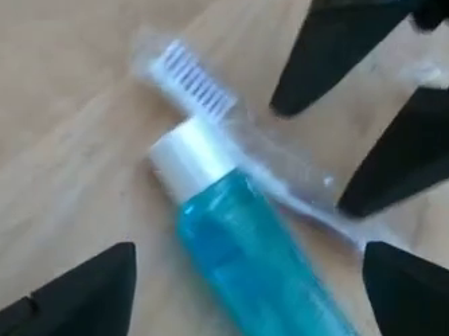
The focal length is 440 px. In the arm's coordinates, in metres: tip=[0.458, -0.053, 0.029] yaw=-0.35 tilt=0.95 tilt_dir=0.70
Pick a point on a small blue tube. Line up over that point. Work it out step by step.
Small blue tube: pixel (265, 277)
Where the gripper would land: (183, 278)
Error right in the image ~ 0.017 m
Error up in the image ~ -0.001 m
Image right, in the arm's axes = (cos(yaw), sin(yaw)) = (cos(-0.35), sin(-0.35)) = (0.939, -0.343)
Image up, in the arm's axes = (-sin(yaw), cos(yaw)) = (0.343, 0.939)
Move = error right * image right + error up * image up = 0.017 * (0.939, -0.343) + (-0.001) * (0.343, 0.939) = (0.016, -0.007) m
Target = tip + move = (0.458, -0.053) + (0.016, -0.007) = (0.474, -0.060) m
Length of the move = sqrt(0.016**2 + (-0.007)**2) = 0.017 m
Lined up to begin with (within 0.02 m)? 0.017 < 0.02, so yes
